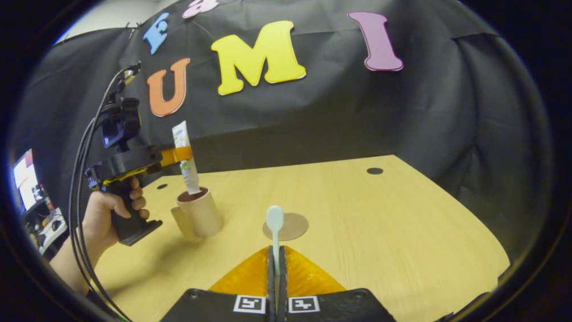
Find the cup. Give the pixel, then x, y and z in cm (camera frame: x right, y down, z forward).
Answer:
[198, 216], at (-16.3, 11.7, 29.9)

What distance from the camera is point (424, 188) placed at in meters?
0.35

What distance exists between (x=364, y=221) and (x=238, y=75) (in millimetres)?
695

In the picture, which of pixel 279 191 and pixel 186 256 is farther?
pixel 279 191

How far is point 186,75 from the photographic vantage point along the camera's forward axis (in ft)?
2.25

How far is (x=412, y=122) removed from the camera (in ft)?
1.73

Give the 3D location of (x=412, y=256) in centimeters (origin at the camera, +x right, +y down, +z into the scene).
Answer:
(19.0, 15.8, 18.1)

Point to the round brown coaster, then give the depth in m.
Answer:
[294,225], 0.328 m

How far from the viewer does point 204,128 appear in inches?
27.99

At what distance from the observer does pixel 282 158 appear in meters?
0.69

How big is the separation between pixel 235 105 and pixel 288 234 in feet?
1.87

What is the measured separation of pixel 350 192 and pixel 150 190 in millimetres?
833

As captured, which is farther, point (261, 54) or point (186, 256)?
point (261, 54)

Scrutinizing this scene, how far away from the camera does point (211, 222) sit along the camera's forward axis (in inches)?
12.55

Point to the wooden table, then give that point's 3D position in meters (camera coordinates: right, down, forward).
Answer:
[369, 230], at (0.147, 0.135, 0.272)

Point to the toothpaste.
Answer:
(186, 165)

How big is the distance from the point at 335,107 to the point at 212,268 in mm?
608

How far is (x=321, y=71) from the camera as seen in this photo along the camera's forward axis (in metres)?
0.55

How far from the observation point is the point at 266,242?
0.950 feet

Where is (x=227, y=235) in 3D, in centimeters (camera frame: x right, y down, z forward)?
(-11.6, 16.8, 31.8)
